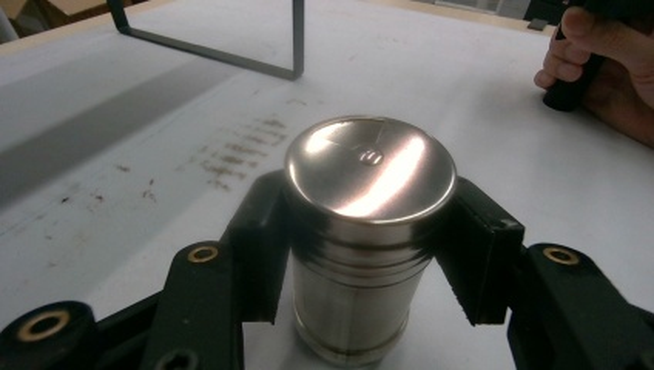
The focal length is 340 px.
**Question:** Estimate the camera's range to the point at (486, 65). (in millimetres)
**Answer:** 314

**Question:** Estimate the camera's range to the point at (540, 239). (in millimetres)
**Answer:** 166

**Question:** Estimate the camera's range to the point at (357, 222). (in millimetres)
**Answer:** 60

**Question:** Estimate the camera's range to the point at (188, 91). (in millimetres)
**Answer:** 258

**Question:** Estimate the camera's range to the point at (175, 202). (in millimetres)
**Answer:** 174

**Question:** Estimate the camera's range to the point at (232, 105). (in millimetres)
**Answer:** 246

